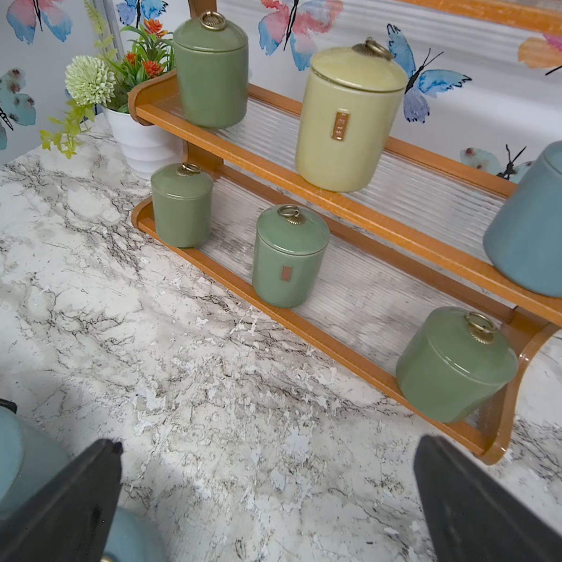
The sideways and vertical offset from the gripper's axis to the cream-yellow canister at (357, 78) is 6cm right and 11cm up.
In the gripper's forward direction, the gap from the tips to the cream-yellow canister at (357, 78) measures 21cm.
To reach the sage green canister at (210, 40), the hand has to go left.
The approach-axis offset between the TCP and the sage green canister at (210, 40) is 29cm.
